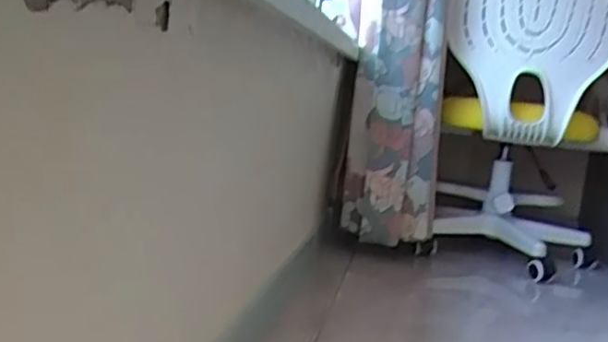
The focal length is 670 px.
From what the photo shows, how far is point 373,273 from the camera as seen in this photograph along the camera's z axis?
1.541 m

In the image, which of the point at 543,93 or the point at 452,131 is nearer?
the point at 543,93

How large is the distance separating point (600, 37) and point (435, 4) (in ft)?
1.290

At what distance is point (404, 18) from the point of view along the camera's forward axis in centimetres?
162.4

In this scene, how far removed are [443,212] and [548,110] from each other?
0.398 m

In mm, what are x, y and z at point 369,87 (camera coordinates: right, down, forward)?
(166, -213, 1686)

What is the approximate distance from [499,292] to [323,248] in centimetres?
44.1

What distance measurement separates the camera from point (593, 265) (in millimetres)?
1747

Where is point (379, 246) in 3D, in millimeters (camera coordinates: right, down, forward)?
(185, 185, 1637)

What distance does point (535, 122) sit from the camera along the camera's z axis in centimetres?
157.3

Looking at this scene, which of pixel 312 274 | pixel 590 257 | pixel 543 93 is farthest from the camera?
pixel 590 257

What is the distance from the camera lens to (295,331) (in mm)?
1095

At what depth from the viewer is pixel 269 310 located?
1132mm

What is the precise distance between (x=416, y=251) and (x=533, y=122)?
1.397 feet

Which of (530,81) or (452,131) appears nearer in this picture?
(530,81)

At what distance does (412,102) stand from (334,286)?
0.506 meters

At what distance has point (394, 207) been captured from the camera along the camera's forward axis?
1.614 metres

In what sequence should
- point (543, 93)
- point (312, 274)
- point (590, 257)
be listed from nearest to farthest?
point (312, 274) < point (543, 93) < point (590, 257)

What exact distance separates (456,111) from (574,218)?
2.288ft

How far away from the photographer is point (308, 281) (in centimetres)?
136.1

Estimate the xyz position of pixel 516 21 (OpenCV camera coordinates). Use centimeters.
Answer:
(51.9, -36.6, 163.3)

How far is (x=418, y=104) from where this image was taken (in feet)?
5.324
